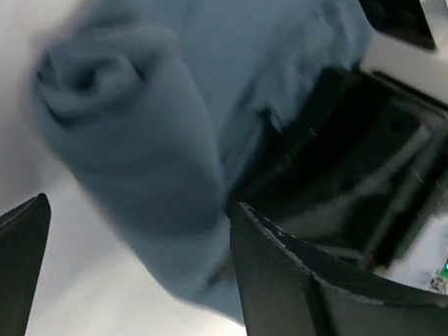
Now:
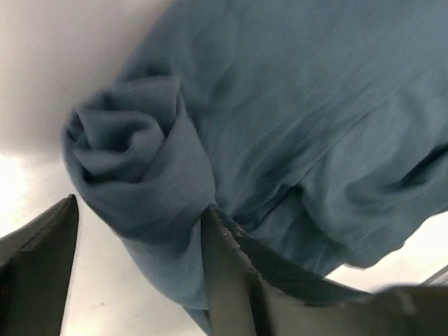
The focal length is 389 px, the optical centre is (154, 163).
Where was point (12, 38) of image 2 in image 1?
out of view
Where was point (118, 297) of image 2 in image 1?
[111, 281]
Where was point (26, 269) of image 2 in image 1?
on the gripper
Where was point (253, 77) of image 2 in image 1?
out of view
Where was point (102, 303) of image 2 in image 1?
[96, 292]
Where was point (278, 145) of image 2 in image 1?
[235, 67]
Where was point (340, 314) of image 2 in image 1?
on the gripper
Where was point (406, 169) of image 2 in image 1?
hidden
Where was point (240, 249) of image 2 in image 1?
on the gripper
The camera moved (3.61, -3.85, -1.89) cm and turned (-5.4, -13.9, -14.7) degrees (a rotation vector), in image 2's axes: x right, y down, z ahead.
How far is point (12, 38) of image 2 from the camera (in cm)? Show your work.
In image 1: out of view, so can't triangulate
Depth ≈ 14.0 cm
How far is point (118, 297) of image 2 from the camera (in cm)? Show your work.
In image 1: (111, 281)
Lens distortion: small
Without the rotation = (111, 281) rotated by (5.4, 13.9, 14.7) degrees = (182, 239)
Parallax in x = 182 − 118 = 64 px
Pixels from centre = 182 − 154 = 28 px
Depth = (focal length × move right − pixels from centre × move ahead) / parallax = (389 × 3.61 − 28 × (-1.89)) / 64 = (1404.29 − (-52.92)) / 64 = 1457.21 / 64 = 22.8 cm
